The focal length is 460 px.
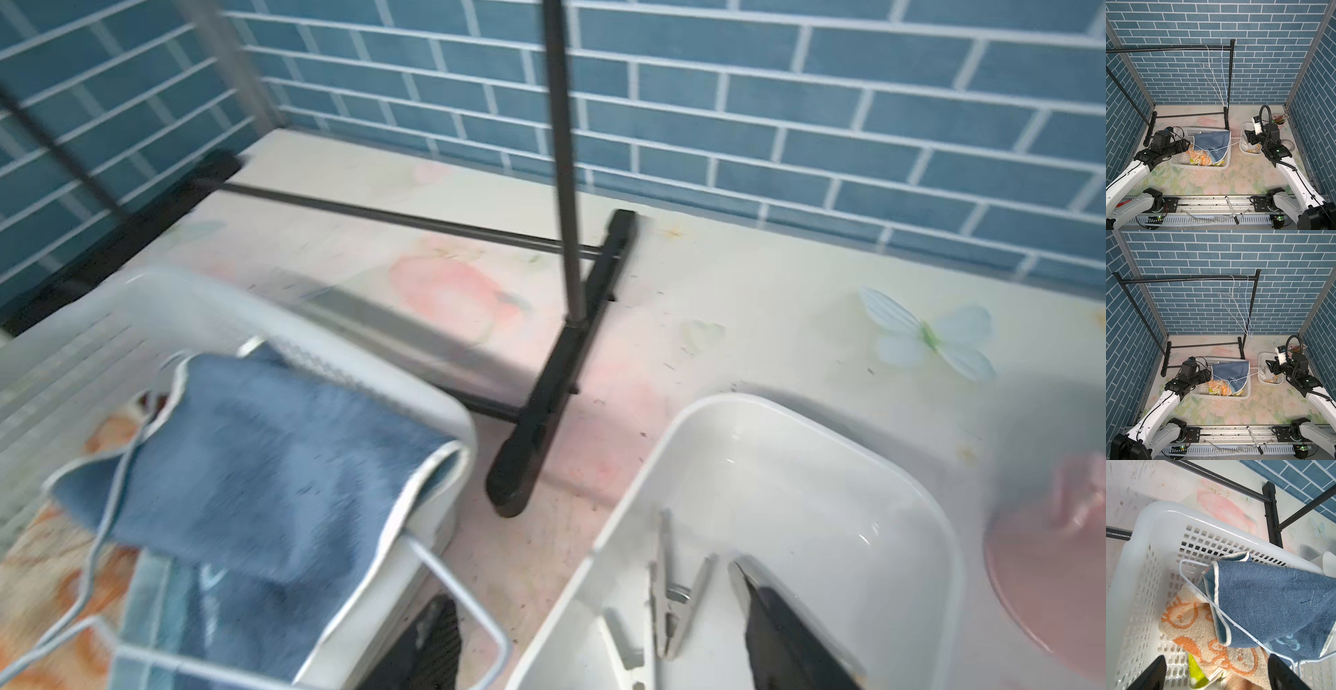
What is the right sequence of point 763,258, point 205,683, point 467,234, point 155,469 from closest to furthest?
1. point 205,683
2. point 155,469
3. point 763,258
4. point 467,234

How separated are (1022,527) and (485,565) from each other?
32.8 centimetres

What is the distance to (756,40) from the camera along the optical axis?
393 mm

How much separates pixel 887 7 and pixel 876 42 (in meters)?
0.022

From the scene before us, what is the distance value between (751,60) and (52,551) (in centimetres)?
58.3

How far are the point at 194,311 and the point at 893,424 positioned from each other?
1.864 ft

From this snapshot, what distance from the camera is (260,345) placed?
0.350 meters

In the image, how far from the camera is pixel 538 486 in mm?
345

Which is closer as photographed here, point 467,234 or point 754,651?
point 754,651

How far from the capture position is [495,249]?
0.520 m

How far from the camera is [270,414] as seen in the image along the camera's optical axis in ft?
1.025

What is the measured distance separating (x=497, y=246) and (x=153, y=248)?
1.432 ft

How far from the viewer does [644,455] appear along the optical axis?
34.7 centimetres

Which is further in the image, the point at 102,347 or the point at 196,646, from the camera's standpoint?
the point at 102,347

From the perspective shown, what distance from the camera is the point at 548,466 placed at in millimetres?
354

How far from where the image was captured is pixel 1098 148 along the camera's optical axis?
0.314 m

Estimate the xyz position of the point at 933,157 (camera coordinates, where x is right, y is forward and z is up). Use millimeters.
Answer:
(331, 374, 153)

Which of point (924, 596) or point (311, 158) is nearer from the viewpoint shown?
point (924, 596)

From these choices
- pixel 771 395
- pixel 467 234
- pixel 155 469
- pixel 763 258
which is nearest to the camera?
pixel 155 469

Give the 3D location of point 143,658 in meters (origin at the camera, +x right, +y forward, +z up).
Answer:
(-0.205, 0.248, -0.147)

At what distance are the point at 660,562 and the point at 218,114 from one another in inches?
33.71

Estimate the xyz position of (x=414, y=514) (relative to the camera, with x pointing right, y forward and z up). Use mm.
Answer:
(-67, 234, -79)

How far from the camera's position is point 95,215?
64.8cm
